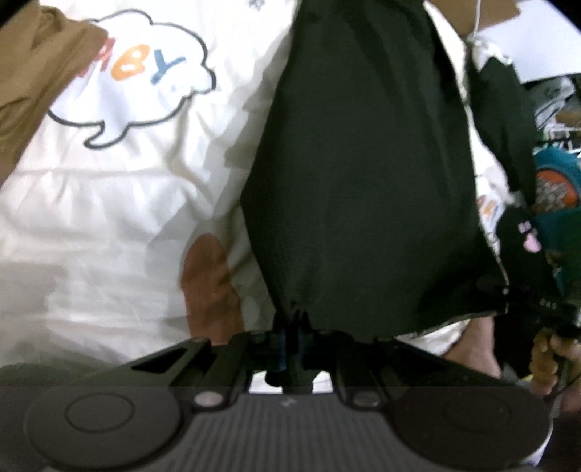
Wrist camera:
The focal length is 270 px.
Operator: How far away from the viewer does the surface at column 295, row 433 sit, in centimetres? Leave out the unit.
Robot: 5.1
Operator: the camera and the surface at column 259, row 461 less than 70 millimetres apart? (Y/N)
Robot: Y.
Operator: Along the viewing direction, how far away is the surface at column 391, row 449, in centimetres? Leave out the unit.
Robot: 4.4
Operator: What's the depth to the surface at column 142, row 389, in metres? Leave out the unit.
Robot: 0.062
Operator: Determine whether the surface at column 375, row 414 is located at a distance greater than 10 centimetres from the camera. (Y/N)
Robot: N.
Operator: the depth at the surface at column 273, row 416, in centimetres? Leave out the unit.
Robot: 5.7
